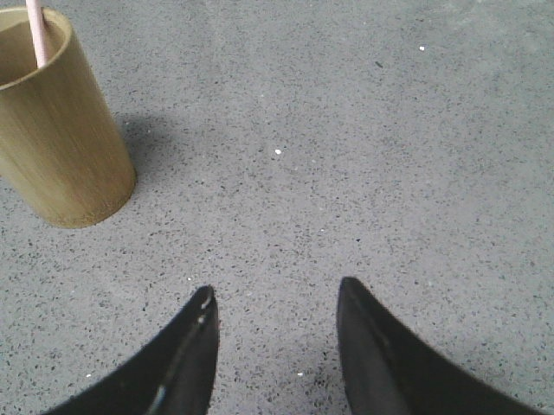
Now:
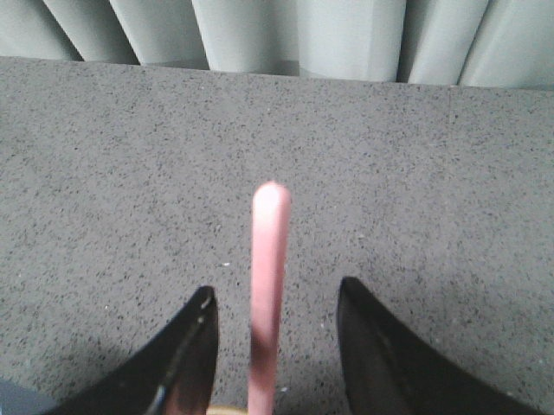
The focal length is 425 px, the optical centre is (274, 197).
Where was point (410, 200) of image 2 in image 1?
[192, 31]
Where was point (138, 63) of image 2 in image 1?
out of view
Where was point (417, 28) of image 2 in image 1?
out of view
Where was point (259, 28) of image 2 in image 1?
out of view
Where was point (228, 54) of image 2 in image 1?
out of view
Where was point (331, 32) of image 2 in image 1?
out of view
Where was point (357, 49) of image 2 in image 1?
out of view
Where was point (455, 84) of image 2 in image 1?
out of view
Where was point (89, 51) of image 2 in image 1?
out of view
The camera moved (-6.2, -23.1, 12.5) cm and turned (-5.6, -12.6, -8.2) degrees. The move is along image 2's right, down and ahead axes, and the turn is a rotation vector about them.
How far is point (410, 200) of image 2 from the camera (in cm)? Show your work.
Same point in image 1: (192, 31)
Lens distortion: small
With the camera's turn undone = (192, 31) rotated by (5.6, 12.6, 8.2) degrees = (313, -20)
Disparity in y = -20 - 200 = -220 px
Pixels from centre = -20 - 197 = -217 px
Depth = (focal length · move down - pixels from centre · move ahead) / disparity = (425 · (-23.1) - (-217) · 12.5) / (-220) = (-9817.5 - (-2712.5)) / (-220) = -7105 / (-220) = 32.3 cm
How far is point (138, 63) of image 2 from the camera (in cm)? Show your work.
Same point in image 1: out of view, so can't triangulate
Depth by eye ≈ 48.7 cm
